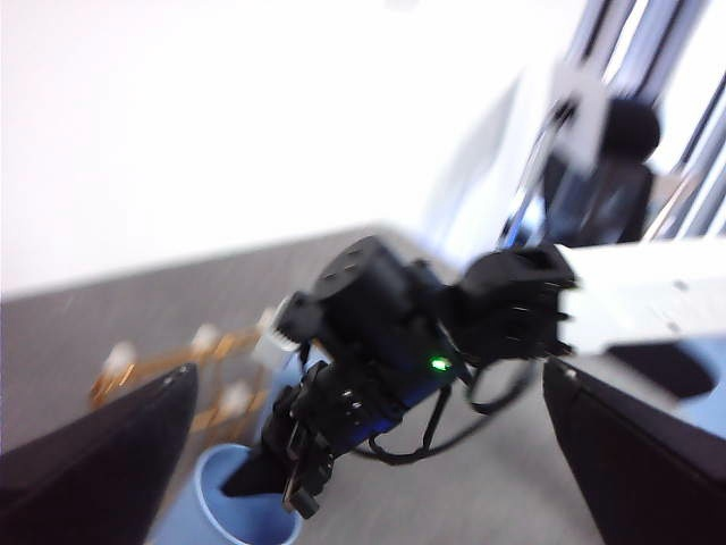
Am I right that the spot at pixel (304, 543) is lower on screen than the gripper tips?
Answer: yes
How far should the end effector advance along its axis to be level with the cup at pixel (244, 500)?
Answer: 20.5 cm
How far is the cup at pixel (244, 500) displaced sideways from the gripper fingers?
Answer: 10.0 cm to the left
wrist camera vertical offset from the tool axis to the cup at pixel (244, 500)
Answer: 23.9 cm down
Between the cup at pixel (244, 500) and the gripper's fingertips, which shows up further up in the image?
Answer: the gripper's fingertips
